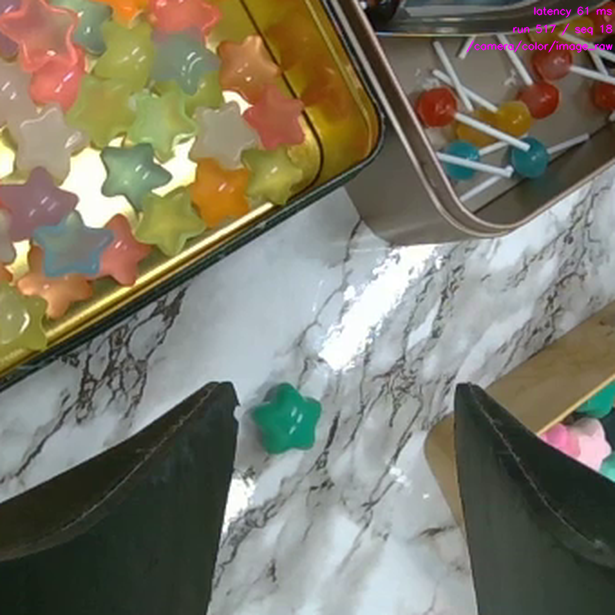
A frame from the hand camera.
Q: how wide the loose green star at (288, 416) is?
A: About 2.2 centimeters.
